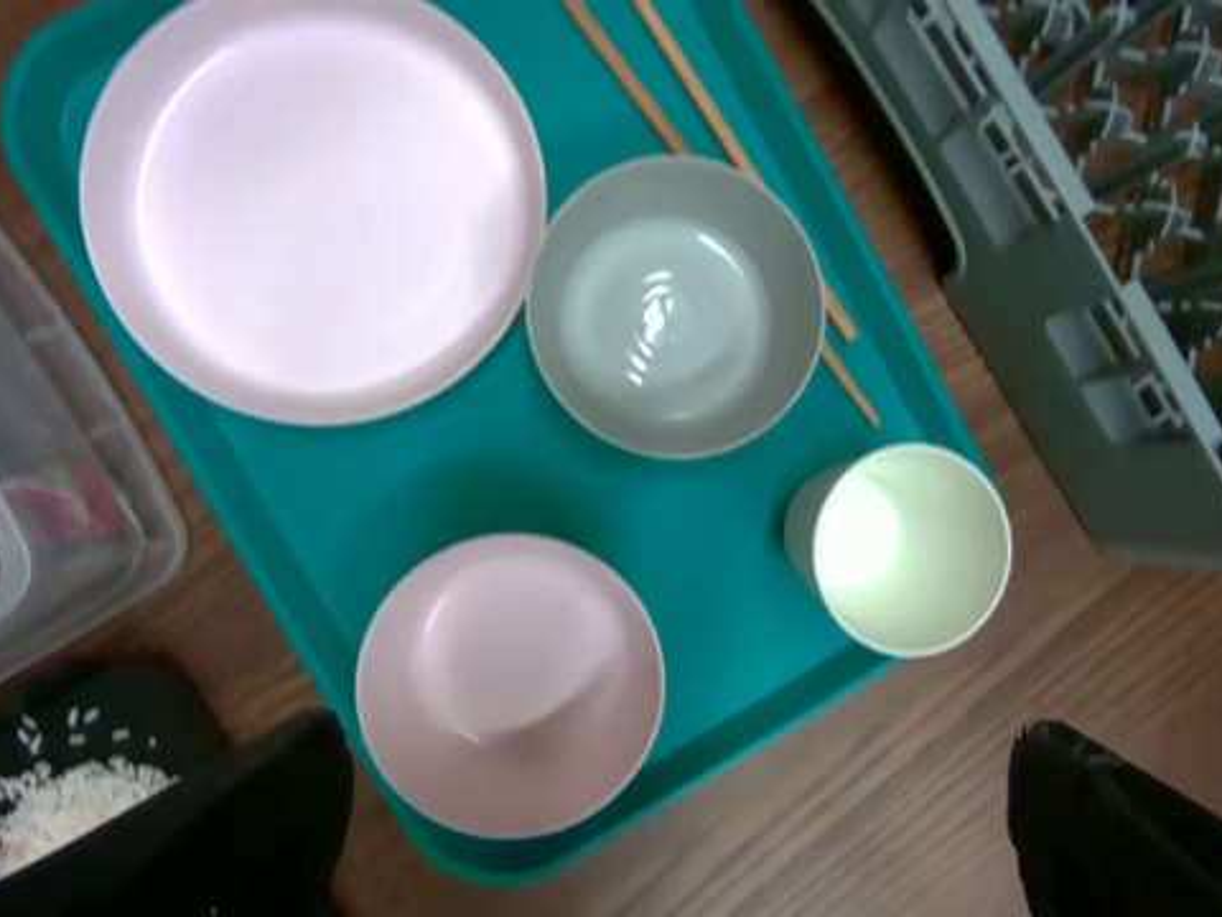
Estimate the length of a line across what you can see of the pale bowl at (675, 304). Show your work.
Physical size ≈ 12.1 cm
Edge pixels: (538, 262), (819, 355)
Size in the image = √((819 - 538)² + (355 - 262)²) = 296 px
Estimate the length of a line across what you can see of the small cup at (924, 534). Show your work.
Physical size ≈ 8.3 cm
Edge pixels: (826, 605), (992, 486)
Size in the image = √((992 - 826)² + (605 - 486)²) = 204 px
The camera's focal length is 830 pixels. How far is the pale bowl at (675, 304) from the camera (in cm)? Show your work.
Distance from the camera = focal length × physical size / size in the image = 830 × 12.1 / 296 = 33.9 cm
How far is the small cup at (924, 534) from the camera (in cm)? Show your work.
Distance from the camera = focal length × physical size / size in the image = 830 × 8.3 / 204 = 33.8 cm
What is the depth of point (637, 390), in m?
0.370
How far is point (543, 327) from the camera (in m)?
0.343
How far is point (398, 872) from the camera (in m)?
0.370
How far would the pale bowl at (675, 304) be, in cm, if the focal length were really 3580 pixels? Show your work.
Distance from the camera = focal length × physical size / size in the image = 3580 × 12.1 / 296 = 146.3 cm
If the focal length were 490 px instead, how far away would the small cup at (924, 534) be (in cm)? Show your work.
Distance from the camera = focal length × physical size / size in the image = 490 × 8.3 / 204 = 19.9 cm
